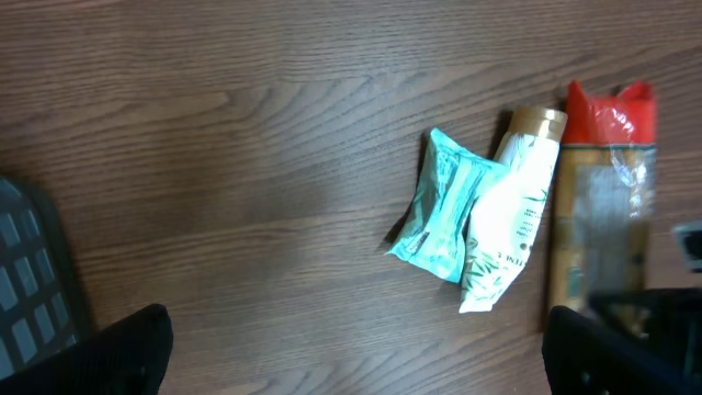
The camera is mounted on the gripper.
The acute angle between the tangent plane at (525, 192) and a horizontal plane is 26°.
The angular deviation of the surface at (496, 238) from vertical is 85°.
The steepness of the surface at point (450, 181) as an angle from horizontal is 12°.
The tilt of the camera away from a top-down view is 12°.
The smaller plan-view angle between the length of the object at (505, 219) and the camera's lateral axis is 78°.
